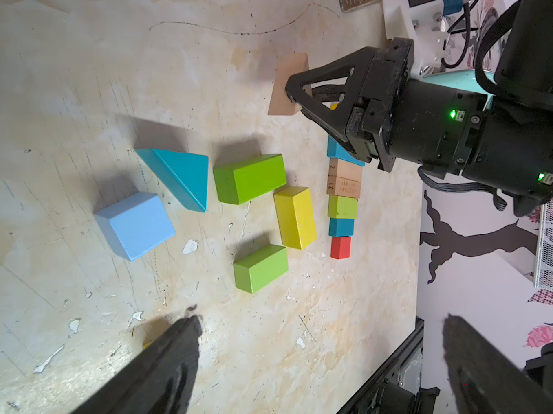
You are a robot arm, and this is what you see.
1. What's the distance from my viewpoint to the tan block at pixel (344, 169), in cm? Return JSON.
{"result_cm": 39.8}
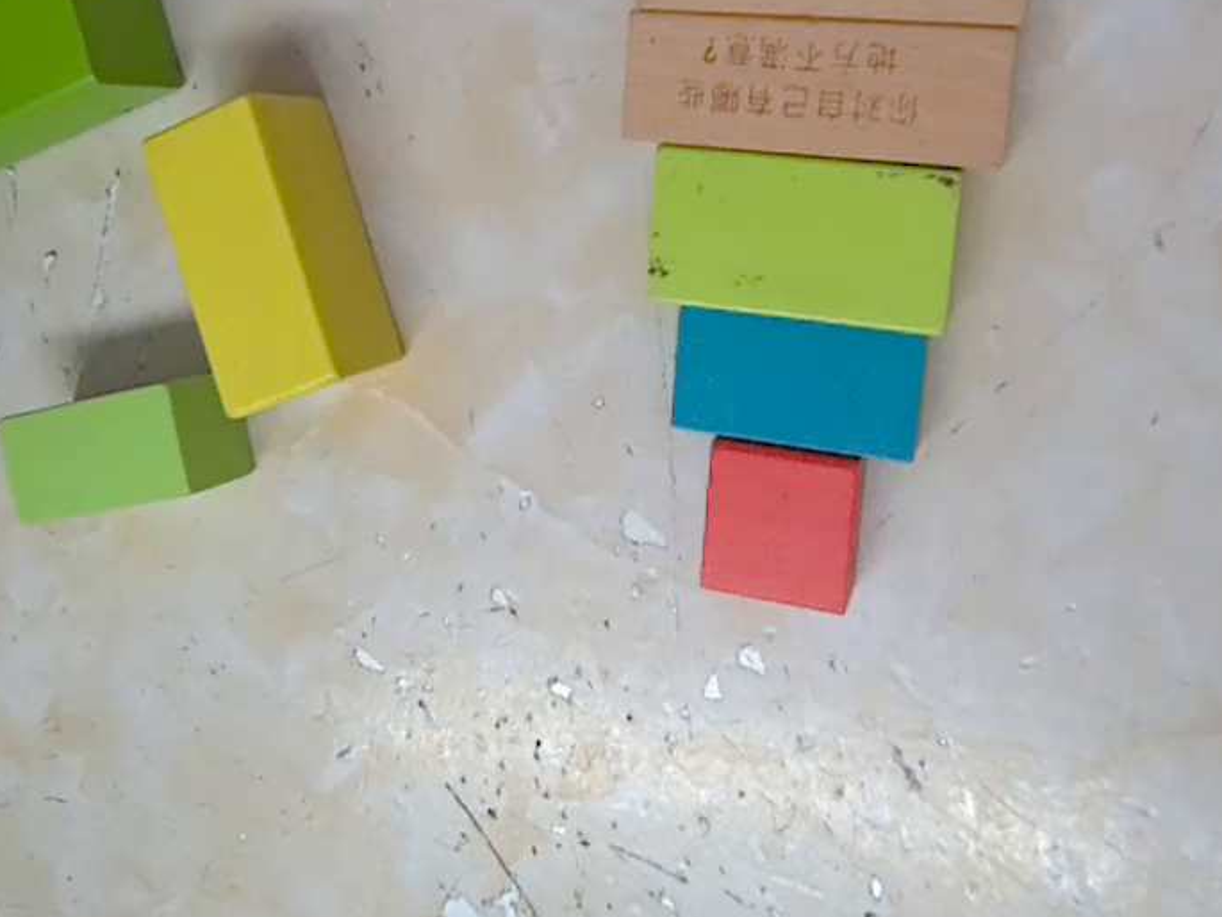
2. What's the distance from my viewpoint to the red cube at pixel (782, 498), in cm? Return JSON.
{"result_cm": 24.1}
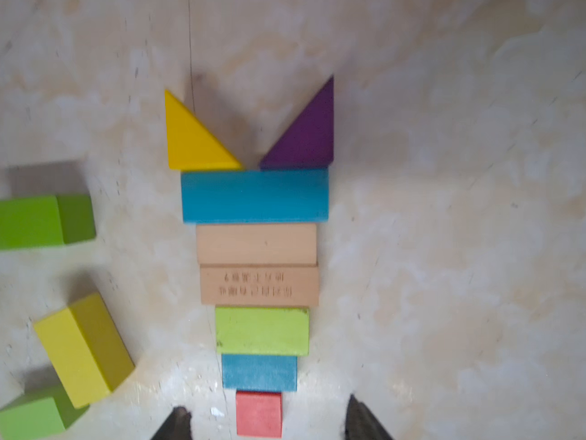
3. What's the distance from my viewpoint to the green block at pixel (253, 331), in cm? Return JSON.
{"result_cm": 19.4}
